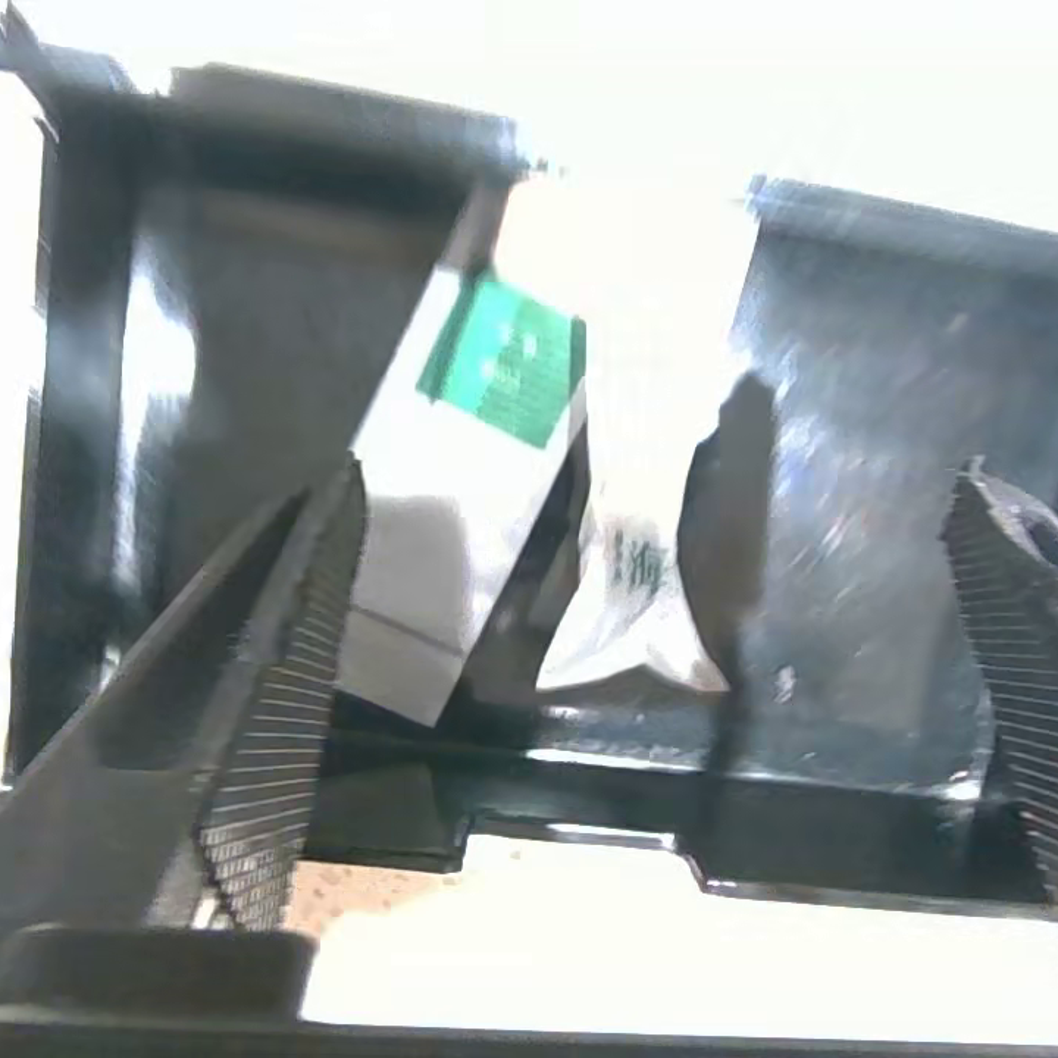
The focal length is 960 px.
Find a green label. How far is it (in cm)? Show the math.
Pixel: (503, 369)
Endpoints: (444, 328), (572, 392)
Size in pixels = √((572 - 444)² + (392 - 328)²) = 143 px
Physical size ≈ 3.0 cm
Distance from the camera = focal length × physical size / size in pixels = 960 × 3.0 / 143 = 20.1 cm
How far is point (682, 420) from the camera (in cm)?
21.0
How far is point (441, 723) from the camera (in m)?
0.22
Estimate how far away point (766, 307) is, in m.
0.20
